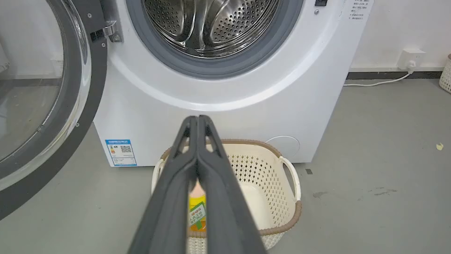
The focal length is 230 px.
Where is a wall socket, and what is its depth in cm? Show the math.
Location: (412, 54)
Opposite edges: (406, 70), (415, 49)
Span in the image = √((415 − 406)² + (70 − 49)²) = 23 px
Physical span ≈ 10.1 cm
Distance from the camera = focal length × physical span / span in the image = 230 × 10.1 / 23 = 101.0 cm
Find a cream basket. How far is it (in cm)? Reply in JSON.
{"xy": [256, 160], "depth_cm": 60.8}
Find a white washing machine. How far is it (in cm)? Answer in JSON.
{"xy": [127, 38], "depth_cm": 47.3}
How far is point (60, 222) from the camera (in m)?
0.576
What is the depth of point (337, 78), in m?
0.518
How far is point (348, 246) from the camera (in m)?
0.533
